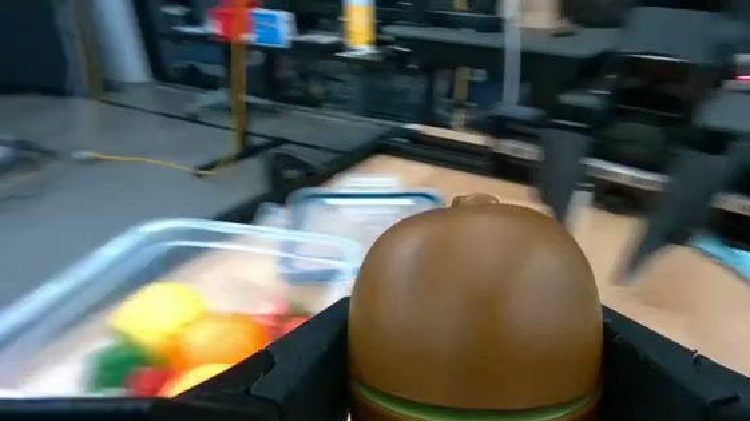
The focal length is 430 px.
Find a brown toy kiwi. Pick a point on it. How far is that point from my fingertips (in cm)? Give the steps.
Where the fingertips would meet: at (468, 321), depth ≈ 11.0 cm
Brown toy kiwi: at (471, 322), depth ≈ 7.4 cm
Forward = object depth - fingertip depth = 7.4 - 11.0 = -3.6 cm
Right of the fingertips ≈ -0.3 cm
Down from the fingertips ≈ -0.6 cm
Straight-line distance = √(forward² + right² + down²) = √((-3.6)² + (-0.3)² + (-0.6)²) = 3.7 cm
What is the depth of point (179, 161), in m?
2.75
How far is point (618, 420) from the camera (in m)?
0.08
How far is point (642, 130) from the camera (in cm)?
25.8
